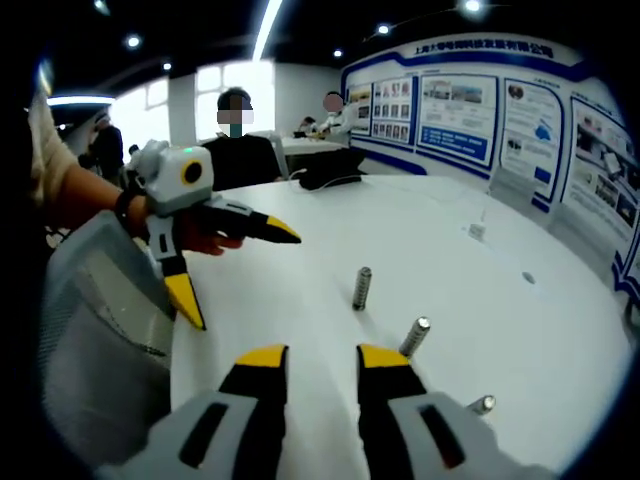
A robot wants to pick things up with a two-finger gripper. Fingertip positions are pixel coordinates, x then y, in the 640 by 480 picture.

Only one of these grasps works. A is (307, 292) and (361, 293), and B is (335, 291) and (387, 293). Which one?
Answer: B

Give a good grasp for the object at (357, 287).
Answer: [[339, 297], [382, 284]]

